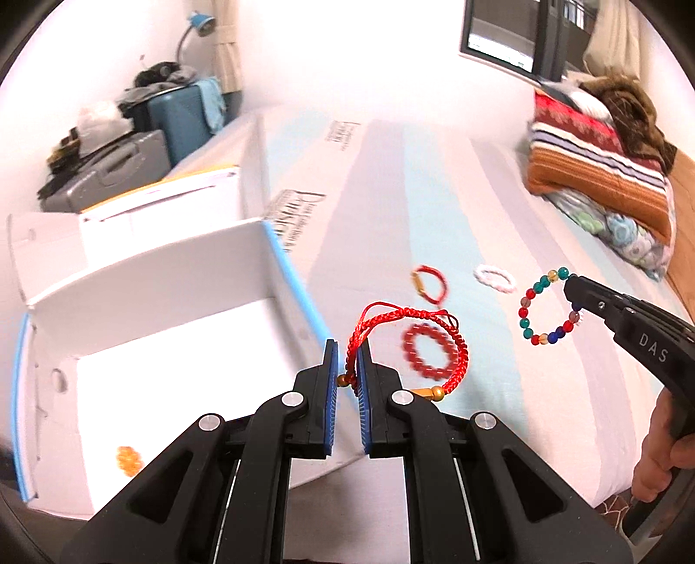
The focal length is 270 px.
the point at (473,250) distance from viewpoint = 47.0 cm
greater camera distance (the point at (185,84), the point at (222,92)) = the point at (222,92)
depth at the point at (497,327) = 33.9 cm
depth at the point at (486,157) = 87.7 cm
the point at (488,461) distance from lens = 4.7 cm
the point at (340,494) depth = 19.4 cm
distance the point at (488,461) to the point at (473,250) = 48.5 cm
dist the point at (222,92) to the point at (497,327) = 126.5 cm
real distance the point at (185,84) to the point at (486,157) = 123.0 cm
